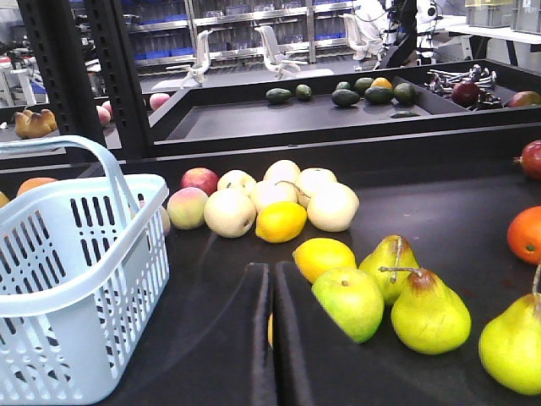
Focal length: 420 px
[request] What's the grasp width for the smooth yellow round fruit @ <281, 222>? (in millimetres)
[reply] 80 mm.
